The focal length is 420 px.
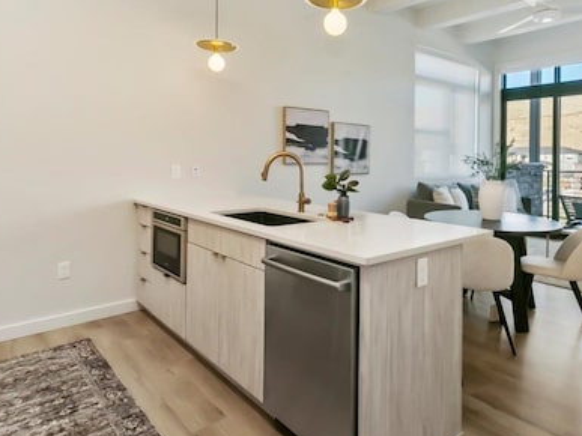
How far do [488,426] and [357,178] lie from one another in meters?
3.51

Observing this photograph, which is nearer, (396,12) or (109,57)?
(109,57)

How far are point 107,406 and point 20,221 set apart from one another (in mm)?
1614

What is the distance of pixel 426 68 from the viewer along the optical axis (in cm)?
593

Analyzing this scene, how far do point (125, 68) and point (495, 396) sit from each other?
3.48m

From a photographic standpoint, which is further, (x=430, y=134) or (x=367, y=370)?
(x=430, y=134)

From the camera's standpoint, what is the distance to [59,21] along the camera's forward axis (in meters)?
3.19

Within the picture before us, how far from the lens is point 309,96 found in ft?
14.9

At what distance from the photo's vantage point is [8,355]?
3.10m

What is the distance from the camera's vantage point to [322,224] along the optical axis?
225 centimetres

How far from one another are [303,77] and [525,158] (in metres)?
4.57

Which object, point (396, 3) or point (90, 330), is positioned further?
point (396, 3)

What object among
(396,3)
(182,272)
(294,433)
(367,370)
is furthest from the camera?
(396,3)

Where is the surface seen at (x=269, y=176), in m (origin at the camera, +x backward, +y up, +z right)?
(-4.45, 0.45, -0.20)

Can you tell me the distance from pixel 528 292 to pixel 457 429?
5.90 feet

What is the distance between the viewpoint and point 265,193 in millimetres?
4385

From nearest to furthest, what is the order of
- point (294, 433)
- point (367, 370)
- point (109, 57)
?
1. point (367, 370)
2. point (294, 433)
3. point (109, 57)

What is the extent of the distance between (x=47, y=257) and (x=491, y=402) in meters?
3.14

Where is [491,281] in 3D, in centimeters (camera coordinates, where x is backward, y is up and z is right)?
(-275, -42, 134)

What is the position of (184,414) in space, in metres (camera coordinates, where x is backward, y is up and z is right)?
(-2.33, -0.96, -0.51)

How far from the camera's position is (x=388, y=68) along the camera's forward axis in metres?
5.29

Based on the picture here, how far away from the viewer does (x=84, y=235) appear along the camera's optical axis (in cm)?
354

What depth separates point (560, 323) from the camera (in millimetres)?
3216
